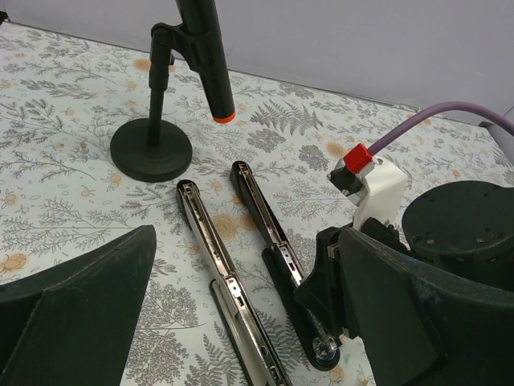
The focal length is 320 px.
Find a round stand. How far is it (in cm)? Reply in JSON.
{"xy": [161, 162], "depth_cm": 43.7}
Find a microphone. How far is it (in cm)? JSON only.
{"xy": [198, 14], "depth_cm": 30.1}
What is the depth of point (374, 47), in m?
0.658
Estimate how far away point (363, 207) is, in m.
0.252
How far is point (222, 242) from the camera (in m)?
0.382
